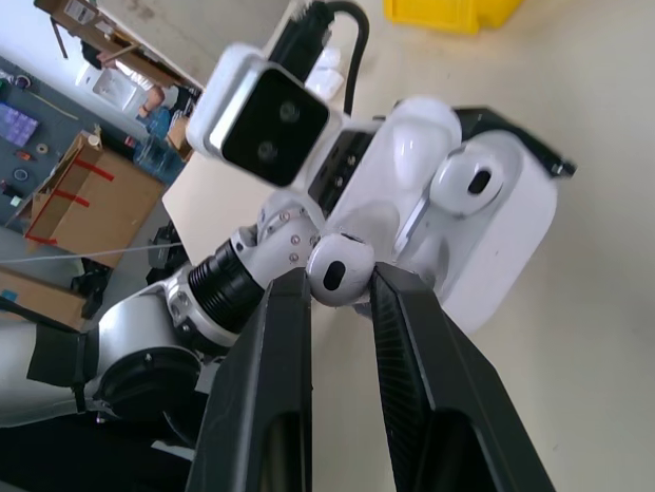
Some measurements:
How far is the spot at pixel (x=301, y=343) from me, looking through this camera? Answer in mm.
66 millimeters
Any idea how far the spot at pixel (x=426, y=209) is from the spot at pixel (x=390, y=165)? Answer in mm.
25 millimeters
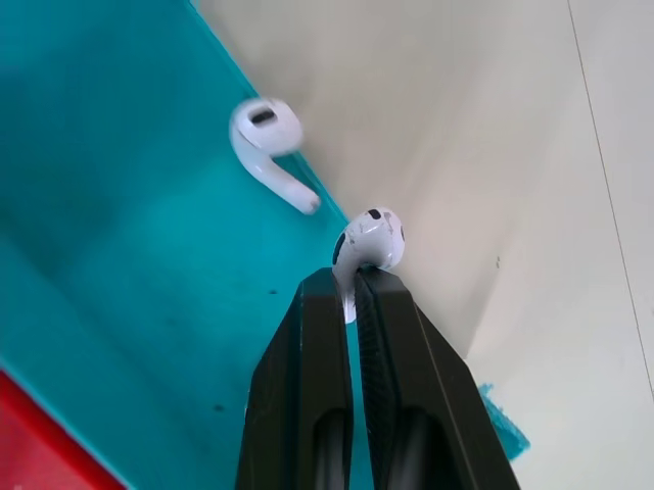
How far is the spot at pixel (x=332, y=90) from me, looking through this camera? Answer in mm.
143 millimeters
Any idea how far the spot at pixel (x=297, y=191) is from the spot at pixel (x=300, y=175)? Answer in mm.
13 millimeters
